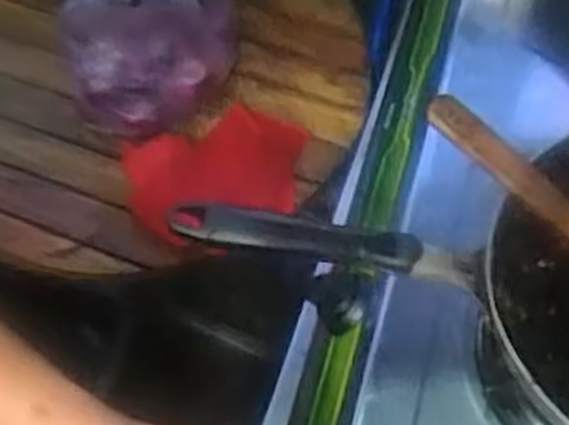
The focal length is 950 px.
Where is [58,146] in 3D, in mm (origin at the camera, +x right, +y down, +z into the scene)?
(-250, -74, 1034)

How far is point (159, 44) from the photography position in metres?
0.985

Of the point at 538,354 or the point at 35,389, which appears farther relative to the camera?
the point at 538,354

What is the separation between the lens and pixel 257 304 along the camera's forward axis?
62.25 inches

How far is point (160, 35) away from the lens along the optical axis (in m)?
0.980

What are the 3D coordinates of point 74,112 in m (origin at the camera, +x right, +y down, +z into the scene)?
(-0.237, -0.113, 1.054)

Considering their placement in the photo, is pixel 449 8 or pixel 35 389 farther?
pixel 449 8

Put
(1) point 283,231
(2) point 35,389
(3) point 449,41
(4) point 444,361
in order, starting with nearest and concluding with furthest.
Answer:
1. (2) point 35,389
2. (1) point 283,231
3. (4) point 444,361
4. (3) point 449,41

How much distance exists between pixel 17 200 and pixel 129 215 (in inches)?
4.99

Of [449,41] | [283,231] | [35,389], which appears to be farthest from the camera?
[449,41]

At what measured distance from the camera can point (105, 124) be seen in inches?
40.77

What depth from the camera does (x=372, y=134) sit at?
875mm

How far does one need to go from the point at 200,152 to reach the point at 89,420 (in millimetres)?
602

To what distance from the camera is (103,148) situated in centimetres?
102.8

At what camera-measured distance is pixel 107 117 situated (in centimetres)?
103.4

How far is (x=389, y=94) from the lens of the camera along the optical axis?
0.912 m

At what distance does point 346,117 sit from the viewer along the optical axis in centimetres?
108.9

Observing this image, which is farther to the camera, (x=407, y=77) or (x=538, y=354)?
(x=407, y=77)

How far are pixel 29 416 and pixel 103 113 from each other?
633mm

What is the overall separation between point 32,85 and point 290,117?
30.3 cm

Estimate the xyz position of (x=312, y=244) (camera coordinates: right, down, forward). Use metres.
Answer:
(0.018, 0.020, 0.611)

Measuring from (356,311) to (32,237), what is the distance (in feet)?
1.337

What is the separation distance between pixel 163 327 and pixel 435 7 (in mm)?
834
